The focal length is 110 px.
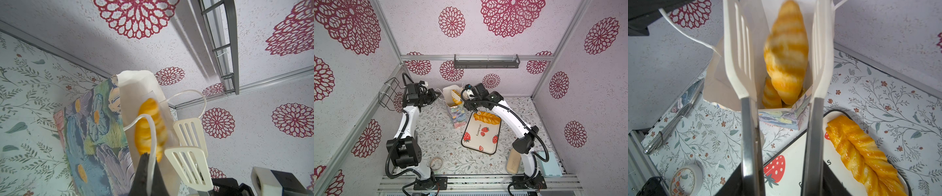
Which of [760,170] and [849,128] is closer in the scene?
[760,170]

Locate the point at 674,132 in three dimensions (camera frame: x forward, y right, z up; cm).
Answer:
(42.5, -41.7, -12.0)

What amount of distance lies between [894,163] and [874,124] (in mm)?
102

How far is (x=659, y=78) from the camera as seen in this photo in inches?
17.08

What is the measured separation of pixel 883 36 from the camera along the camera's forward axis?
13.87 inches

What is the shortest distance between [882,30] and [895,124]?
26.4cm

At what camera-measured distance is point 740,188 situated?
62 millimetres

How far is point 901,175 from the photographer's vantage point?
0.294 meters

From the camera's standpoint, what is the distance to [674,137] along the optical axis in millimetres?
420

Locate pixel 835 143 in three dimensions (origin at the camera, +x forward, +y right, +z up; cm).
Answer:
(31.8, 13.9, -11.5)

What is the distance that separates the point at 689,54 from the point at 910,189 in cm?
82.7

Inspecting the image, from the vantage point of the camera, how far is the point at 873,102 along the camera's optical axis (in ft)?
1.202

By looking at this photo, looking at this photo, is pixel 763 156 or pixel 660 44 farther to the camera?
pixel 660 44

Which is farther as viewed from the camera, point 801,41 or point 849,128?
point 849,128

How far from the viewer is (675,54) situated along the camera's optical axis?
43.5 cm

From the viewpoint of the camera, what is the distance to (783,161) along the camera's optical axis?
346 millimetres

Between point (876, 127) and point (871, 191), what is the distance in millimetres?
157

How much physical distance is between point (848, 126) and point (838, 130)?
0.103ft

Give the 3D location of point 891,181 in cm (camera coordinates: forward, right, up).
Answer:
(27.3, 24.7, -18.1)

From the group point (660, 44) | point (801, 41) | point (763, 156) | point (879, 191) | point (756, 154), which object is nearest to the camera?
point (756, 154)

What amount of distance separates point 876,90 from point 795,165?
1.121ft

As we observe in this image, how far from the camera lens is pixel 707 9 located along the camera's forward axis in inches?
17.37

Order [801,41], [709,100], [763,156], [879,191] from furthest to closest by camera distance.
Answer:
[763,156], [879,191], [801,41], [709,100]
